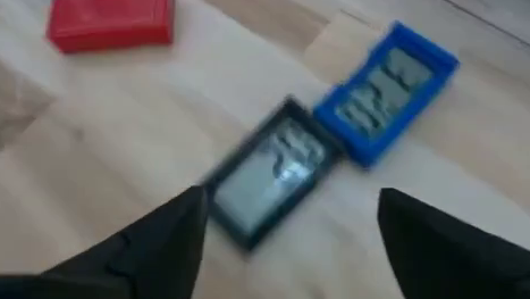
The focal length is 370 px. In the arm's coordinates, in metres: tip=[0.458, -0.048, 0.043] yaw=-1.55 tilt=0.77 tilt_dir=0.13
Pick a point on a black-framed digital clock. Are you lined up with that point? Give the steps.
Black-framed digital clock: pixel (267, 175)
Where the gripper would land if lowered straight down: (298, 232)
Gap right in the picture ≈ -0.013 m
Gap up in the picture ≈ 0.022 m
Picture right, in the arm's axes = (cos(yaw), sin(yaw)) = (cos(-1.55), sin(-1.55)) = (0.021, -1.000)
Picture up, in the arm's axes = (-sin(yaw), cos(yaw)) = (1.000, 0.021)
Move = gap right * picture right + gap up * picture up = -0.013 * (0.021, -1.000) + 0.022 * (1.000, 0.021) = (0.022, 0.013) m
Target = tip + move = (0.458, -0.048) + (0.022, 0.013) = (0.480, -0.035) m
Distance to move = sqrt(0.022^2 + 0.013^2) = 0.026 m
Lined up (within 0.02 m)? 0.026 >= 0.02, so no
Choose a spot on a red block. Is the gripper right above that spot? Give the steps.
Red block: pixel (114, 14)
Where the gripper would land if lowered straight down: (298, 232)
Gap right in the picture ≈ -0.092 m
Gap up in the picture ≈ 0.111 m
Picture right, in the arm's axes = (cos(yaw), sin(yaw)) = (cos(-1.55), sin(-1.55)) = (0.021, -1.000)
Picture up, in the arm's axes = (-sin(yaw), cos(yaw)) = (1.000, 0.021)
Move = gap right * picture right + gap up * picture up = -0.092 * (0.021, -1.000) + 0.111 * (1.000, 0.021) = (0.109, 0.094) m
Target = tip + move = (0.458, -0.048) + (0.109, 0.094) = (0.567, 0.046) m
Distance to move = sqrt(0.109^2 + 0.094^2) = 0.144 m
Lined up (within 0.02 m)? 0.144 >= 0.02, so no
